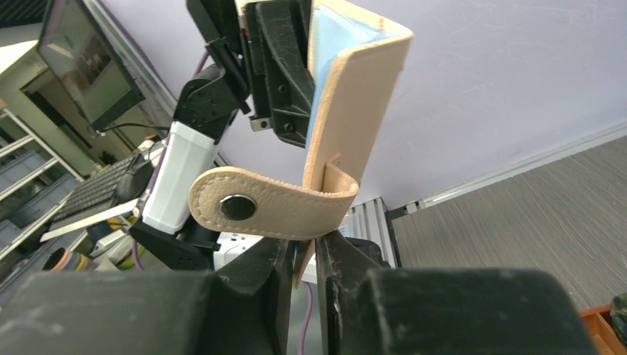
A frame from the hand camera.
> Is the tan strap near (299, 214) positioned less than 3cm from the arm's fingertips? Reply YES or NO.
NO
